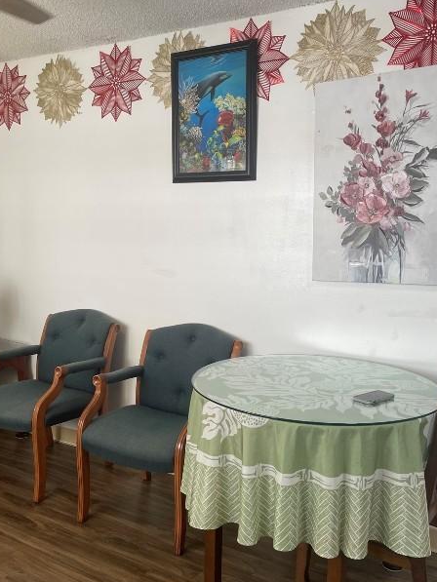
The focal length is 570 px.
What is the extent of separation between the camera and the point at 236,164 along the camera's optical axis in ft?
9.77

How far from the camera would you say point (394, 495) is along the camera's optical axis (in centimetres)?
178

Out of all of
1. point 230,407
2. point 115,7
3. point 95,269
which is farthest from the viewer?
point 95,269

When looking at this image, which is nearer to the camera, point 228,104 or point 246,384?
point 246,384

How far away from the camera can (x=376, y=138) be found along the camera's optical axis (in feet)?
8.46

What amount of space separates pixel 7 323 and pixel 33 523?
65.6 inches

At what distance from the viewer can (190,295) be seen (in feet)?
10.6

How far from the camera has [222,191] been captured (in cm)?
306

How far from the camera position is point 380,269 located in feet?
8.57

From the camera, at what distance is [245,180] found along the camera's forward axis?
2.98m

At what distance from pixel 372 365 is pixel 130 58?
2.19 m

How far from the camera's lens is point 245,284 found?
3.04 metres

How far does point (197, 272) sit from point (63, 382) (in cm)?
96

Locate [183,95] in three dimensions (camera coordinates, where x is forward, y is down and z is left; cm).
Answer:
(309, -107, 19)

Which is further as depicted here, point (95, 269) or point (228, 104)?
point (95, 269)

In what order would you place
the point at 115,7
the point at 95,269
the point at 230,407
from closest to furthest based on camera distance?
the point at 230,407, the point at 115,7, the point at 95,269

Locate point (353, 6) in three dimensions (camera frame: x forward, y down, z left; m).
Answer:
(2.59, -1.32, -0.62)

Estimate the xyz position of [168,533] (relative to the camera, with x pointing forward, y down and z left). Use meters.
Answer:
(2.67, 1.12, 0.23)

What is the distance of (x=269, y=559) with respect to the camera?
2484 millimetres

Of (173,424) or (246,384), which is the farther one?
(173,424)

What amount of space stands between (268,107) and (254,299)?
0.99 m

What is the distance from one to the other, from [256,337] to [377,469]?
4.27 ft

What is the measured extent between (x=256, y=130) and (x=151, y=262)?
3.24 ft
